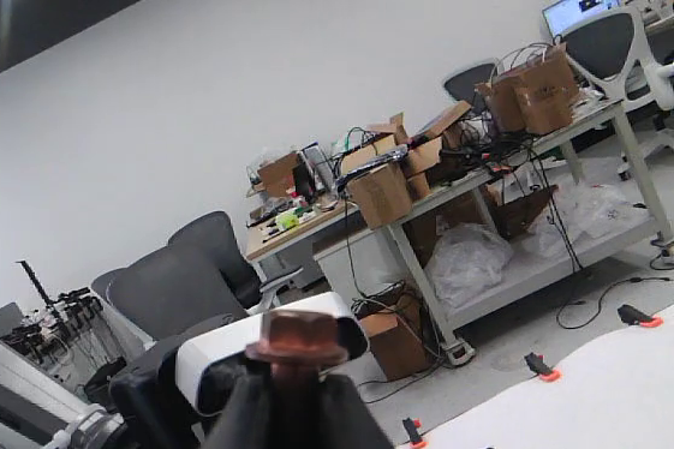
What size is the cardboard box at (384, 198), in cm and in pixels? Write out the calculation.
Physical size ≈ 20.4 cm
Opposite edges: (370, 171), (395, 219)
Size in pixels = √((395 − 370)² + (219 − 171)²) = 54 px
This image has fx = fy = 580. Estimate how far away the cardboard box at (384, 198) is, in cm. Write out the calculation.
Depth = focal length × physical size / size in pixels = 580 × 20.4 / 54 = 219.1 cm
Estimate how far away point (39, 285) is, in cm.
366.4
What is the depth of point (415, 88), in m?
3.616
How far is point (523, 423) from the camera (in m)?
0.601
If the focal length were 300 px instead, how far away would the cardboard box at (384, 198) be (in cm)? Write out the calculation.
Depth = focal length × physical size / size in pixels = 300 × 20.4 / 54 = 113.3 cm
